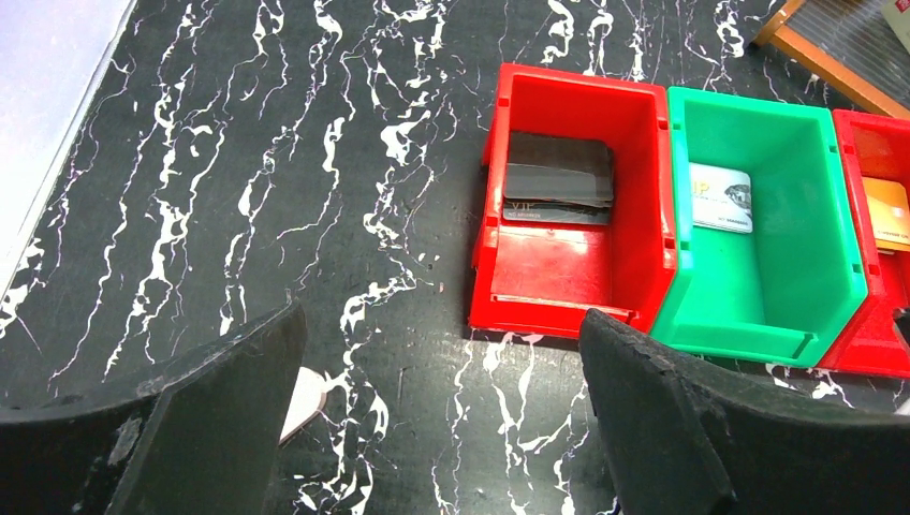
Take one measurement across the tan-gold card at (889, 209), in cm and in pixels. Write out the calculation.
Actual size ≈ 5.9 cm
Edge pixels: (883, 181), (898, 250)
Apparent size = √((898 − 883)² + (250 − 181)²) = 71 px
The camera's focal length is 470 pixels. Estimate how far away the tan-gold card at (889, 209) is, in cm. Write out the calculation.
Depth = focal length × actual size / apparent size = 470 × 5.9 / 71 = 39.1 cm
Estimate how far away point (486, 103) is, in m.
0.41
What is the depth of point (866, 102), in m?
0.41
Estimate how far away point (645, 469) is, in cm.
10.1
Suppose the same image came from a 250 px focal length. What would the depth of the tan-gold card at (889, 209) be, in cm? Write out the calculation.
Depth = focal length × actual size / apparent size = 250 × 5.9 / 71 = 20.8 cm
